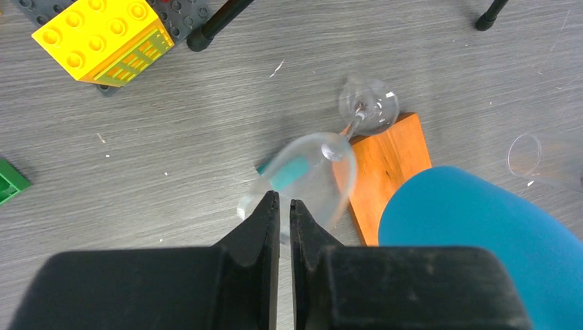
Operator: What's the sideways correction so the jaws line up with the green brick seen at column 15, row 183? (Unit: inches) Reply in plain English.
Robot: Compared with the fingertips, the green brick seen at column 15, row 183 sits off to the side by 9.3 inches to the left.
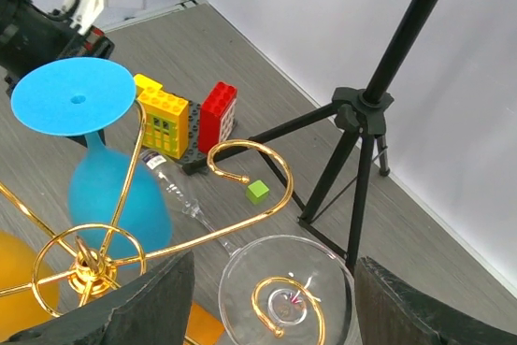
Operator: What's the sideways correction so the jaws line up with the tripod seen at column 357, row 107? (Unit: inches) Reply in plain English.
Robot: Compared with the fingertips, the tripod seen at column 357, row 107 sits off to the side by 3.2 inches to the right.
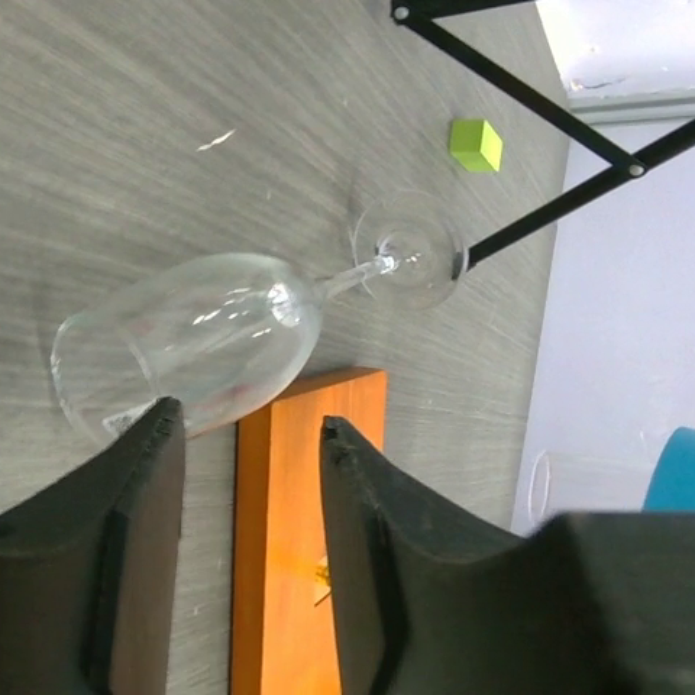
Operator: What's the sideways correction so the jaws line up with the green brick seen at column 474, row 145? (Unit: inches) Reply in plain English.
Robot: Compared with the fingertips, the green brick seen at column 474, row 145 sits off to the side by 6.2 inches to the right.
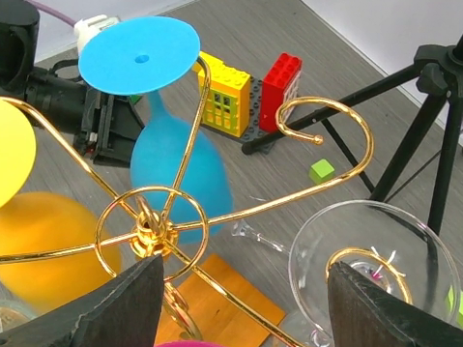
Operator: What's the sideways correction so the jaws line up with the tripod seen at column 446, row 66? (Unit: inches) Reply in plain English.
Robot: Compared with the fingertips, the tripod seen at column 446, row 66 sits off to the side by 6.7 inches to the right.
